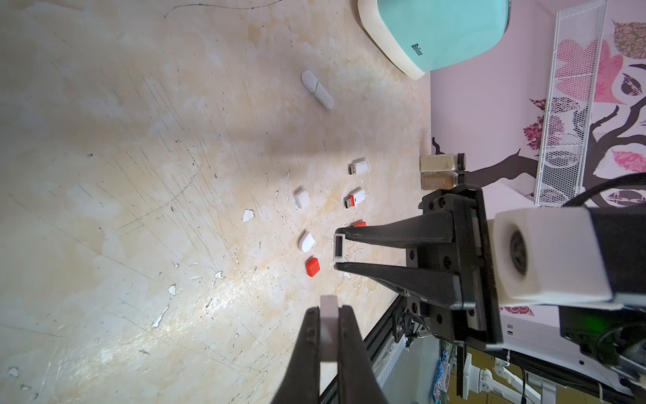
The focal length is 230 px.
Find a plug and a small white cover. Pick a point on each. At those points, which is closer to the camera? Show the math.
Plug: at (338, 238), depth: about 16.9 cm
Small white cover: at (328, 316), depth: about 8.5 cm
Compare the depths: 8.5 < 16.9
Closer: small white cover
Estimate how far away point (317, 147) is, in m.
0.299
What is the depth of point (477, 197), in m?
0.159
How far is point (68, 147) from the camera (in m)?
0.130
